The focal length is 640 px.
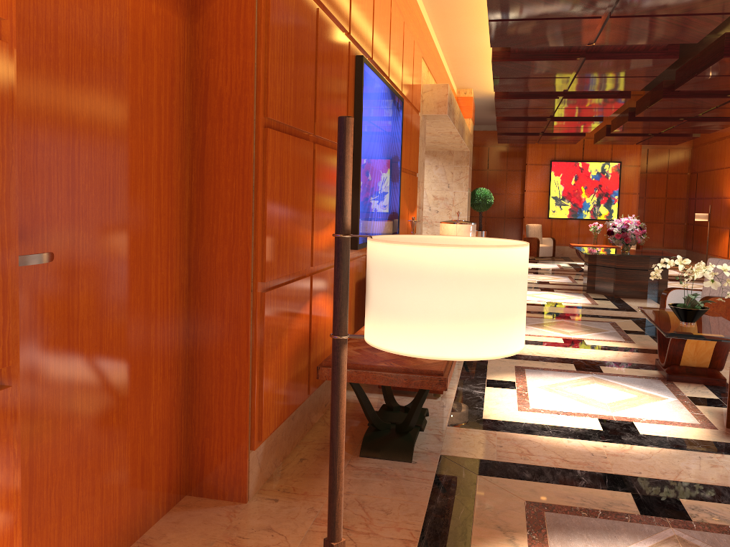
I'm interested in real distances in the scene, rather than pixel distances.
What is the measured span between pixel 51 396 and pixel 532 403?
3620 mm

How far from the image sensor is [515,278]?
1.09 meters

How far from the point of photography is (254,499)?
10.6 ft

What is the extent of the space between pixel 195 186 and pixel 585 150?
1753cm

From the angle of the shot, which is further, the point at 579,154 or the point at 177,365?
the point at 579,154

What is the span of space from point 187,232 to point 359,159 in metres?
1.97

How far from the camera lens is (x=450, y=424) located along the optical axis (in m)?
4.38

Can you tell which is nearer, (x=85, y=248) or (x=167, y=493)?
(x=85, y=248)

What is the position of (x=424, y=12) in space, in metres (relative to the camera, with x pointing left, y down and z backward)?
(-0.83, -3.61, -8.66)

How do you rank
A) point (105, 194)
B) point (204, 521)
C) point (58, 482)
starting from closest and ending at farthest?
point (58, 482), point (105, 194), point (204, 521)

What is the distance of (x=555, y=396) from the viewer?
16.7 ft

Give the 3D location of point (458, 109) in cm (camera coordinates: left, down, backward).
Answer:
(-161, -281, -1079)

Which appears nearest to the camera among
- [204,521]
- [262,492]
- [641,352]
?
[204,521]

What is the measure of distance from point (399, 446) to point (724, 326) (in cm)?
350

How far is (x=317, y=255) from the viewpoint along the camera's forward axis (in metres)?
3.99

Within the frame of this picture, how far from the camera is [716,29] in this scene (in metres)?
9.18

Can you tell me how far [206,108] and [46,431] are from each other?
1.59 meters

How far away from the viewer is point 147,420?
2.84 meters

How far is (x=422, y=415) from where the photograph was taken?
14.0ft

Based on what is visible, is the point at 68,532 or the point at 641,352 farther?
the point at 641,352

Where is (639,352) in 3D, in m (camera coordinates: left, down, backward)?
(-2.88, 0.83, -6.70)

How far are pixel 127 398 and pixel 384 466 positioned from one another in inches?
62.4

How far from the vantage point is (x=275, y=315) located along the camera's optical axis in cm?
329
